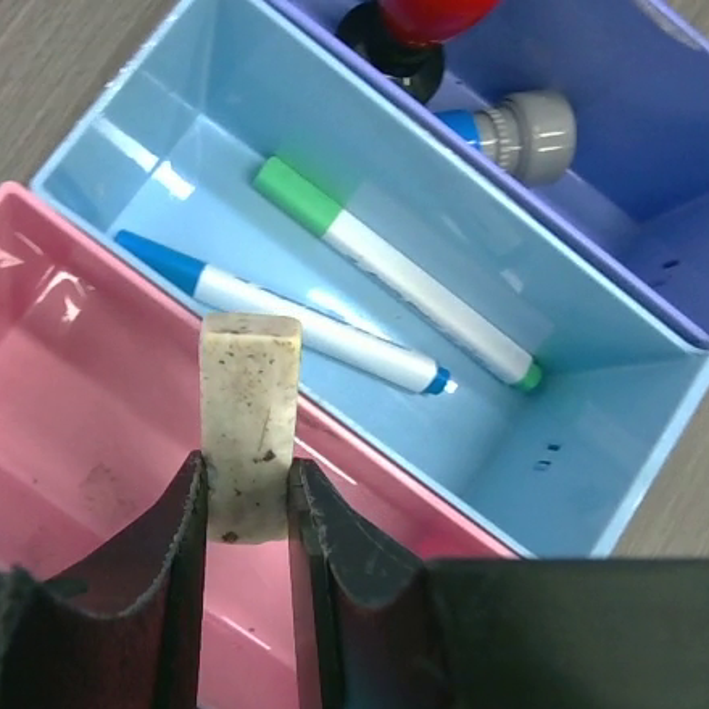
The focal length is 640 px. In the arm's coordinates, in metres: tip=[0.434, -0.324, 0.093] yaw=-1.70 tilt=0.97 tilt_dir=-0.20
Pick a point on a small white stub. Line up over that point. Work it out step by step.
Small white stub: at (247, 350)
Spot straight below the gripper: (254, 467)
Offset right in the picture ~ -0.004 m
Offset up in the picture ~ 0.025 m
Picture right, in the arm's axes = (cos(yaw), sin(yaw)) = (cos(-1.70), sin(-1.70)) = (-0.129, -0.992)
Picture up, in the arm's axes = (-sin(yaw), cos(yaw)) = (0.992, -0.129)
Move = offset right * picture right + offset up * picture up = -0.004 * (-0.129, -0.992) + 0.025 * (0.992, -0.129) = (0.025, 0.001) m
New position = tip + move = (0.434, -0.324) + (0.025, 0.001) = (0.459, -0.323) m
Length of the move = sqrt(0.025**2 + 0.001**2) = 0.025 m
Lined up before the move (within 0.02 m)? 0.025 >= 0.02, so no
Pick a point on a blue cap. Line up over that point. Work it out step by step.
Blue cap: at (173, 265)
Spot straight below the gripper: (254, 467)
Offset right in the picture ~ -0.022 m
Offset up in the picture ~ 0.065 m
Picture right, in the arm's axes = (cos(yaw), sin(yaw)) = (cos(-1.70), sin(-1.70)) = (-0.129, -0.992)
Picture up, in the arm's axes = (-sin(yaw), cos(yaw)) = (0.992, -0.129)
Move = offset right * picture right + offset up * picture up = -0.022 * (-0.129, -0.992) + 0.065 * (0.992, -0.129) = (0.067, 0.013) m
New position = tip + move = (0.434, -0.324) + (0.067, 0.013) = (0.501, -0.311) m
Length of the move = sqrt(0.067**2 + 0.013**2) = 0.068 m
Lined up before the move (within 0.02 m)? 0.068 >= 0.02, so no
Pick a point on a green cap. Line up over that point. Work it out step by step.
Green cap: at (276, 181)
Spot straight below the gripper: (254, 467)
Offset right in the picture ~ 0.013 m
Offset up in the picture ~ 0.094 m
Picture right, in the arm's axes = (cos(yaw), sin(yaw)) = (cos(-1.70), sin(-1.70)) = (-0.129, -0.992)
Picture up, in the arm's axes = (-sin(yaw), cos(yaw)) = (0.992, -0.129)
Move = offset right * picture right + offset up * picture up = 0.013 * (-0.129, -0.992) + 0.094 * (0.992, -0.129) = (0.092, -0.025) m
New position = tip + move = (0.434, -0.324) + (0.092, -0.025) = (0.526, -0.349) m
Length of the move = sqrt(0.092**2 + (-0.025)**2) = 0.095 m
Lined up before the move (within 0.02 m)? 0.095 >= 0.02, so no
